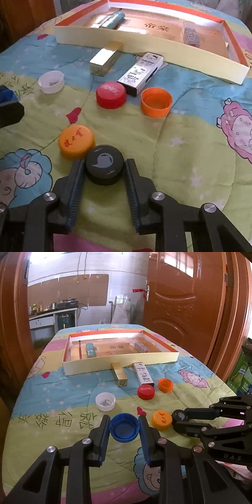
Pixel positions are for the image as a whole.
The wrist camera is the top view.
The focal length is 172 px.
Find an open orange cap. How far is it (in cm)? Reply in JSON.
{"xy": [156, 102], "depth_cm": 16.2}
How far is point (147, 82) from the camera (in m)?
0.19
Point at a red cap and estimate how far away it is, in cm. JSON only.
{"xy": [110, 94], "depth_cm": 16.2}
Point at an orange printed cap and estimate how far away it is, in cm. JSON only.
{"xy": [76, 142], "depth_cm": 13.2}
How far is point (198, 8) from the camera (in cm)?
44.3
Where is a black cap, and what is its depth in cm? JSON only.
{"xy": [104, 164], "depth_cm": 11.9}
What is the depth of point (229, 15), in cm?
44.6
